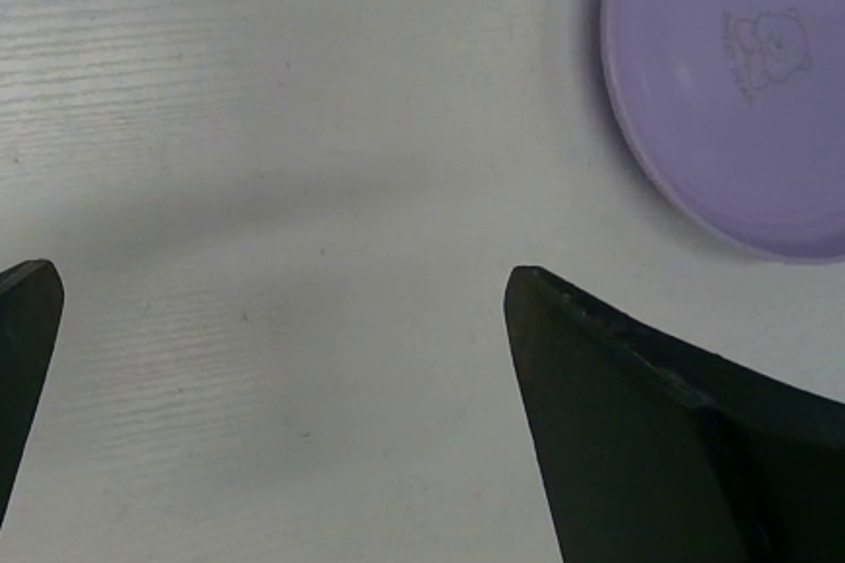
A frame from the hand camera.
Query: What's the distance between the gripper's fingertips and the lilac plate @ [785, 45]?
a: 323 mm
b: 692 mm
Result: a
